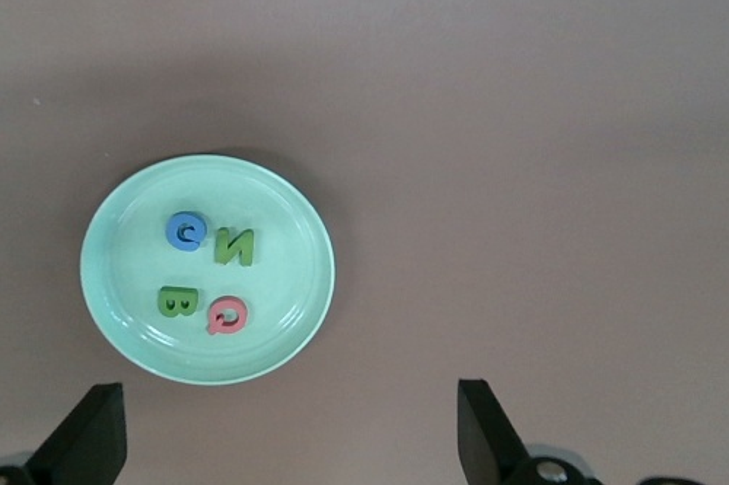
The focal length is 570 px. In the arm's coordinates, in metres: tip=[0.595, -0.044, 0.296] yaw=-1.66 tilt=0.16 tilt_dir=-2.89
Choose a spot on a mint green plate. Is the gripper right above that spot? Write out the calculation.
Mint green plate: pixel (285, 289)
Spot straight below the gripper: (289, 161)
Gap right in the image ≈ -0.007 m
Gap up in the image ≈ -0.109 m
Image right, in the arm's axes = (cos(yaw), sin(yaw)) = (cos(-1.66), sin(-1.66)) = (-0.089, -0.996)
Image up, in the arm's axes = (-sin(yaw), cos(yaw)) = (0.996, -0.089)
Move = gap right · image right + gap up · image up = -0.007 · (-0.089, -0.996) + (-0.109) · (0.996, -0.089) = (-0.108, 0.017) m
Goal = tip + move = (0.595, -0.044) + (-0.108, 0.017) = (0.487, -0.027) m
Length of the move = √((-0.108)² + 0.017²) = 0.109 m
Lined up (within 0.02 m)? 0.109 ≥ 0.02, so no
